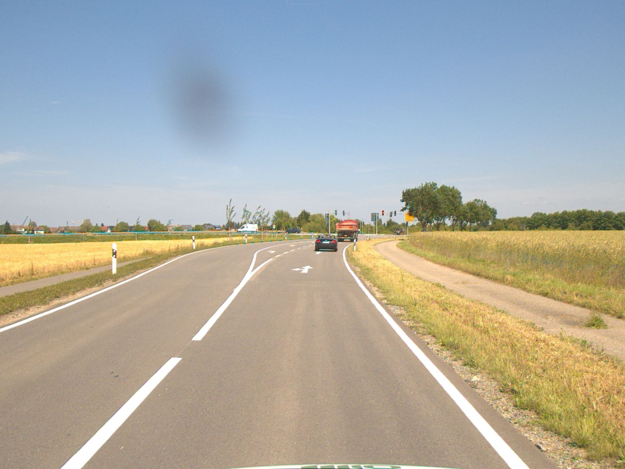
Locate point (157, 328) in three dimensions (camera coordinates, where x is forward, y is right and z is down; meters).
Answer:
(9.75, -2.39, 1.38)

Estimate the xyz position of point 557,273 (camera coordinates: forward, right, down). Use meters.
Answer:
(20.72, 8.07, 1.22)

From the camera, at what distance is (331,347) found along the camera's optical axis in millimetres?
8378

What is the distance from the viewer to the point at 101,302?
42.6 ft

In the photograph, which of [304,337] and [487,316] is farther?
[487,316]

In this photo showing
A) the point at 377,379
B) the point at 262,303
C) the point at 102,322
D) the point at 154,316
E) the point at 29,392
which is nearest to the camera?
the point at 29,392

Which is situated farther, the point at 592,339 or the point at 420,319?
the point at 420,319

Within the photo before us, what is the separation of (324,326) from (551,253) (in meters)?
15.9

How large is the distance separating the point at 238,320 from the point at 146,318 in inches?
61.3

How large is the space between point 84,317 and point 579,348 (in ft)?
25.7

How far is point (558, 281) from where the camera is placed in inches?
708

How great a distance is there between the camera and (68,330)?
942 cm

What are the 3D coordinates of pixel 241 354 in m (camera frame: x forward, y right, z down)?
(7.66, -0.85, 1.39)

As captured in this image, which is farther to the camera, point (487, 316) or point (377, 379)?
point (487, 316)

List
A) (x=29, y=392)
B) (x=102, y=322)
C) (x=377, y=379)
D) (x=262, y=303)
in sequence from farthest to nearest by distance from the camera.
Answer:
1. (x=262, y=303)
2. (x=102, y=322)
3. (x=377, y=379)
4. (x=29, y=392)

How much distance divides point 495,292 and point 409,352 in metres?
10.7

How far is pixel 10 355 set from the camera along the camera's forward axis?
303 inches

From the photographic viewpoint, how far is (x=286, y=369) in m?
7.00

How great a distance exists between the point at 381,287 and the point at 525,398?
39.3 ft

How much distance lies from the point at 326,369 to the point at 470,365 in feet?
5.78

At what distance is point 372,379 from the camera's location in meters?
6.51

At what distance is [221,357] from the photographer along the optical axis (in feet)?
24.8

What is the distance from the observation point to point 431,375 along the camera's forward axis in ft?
22.1
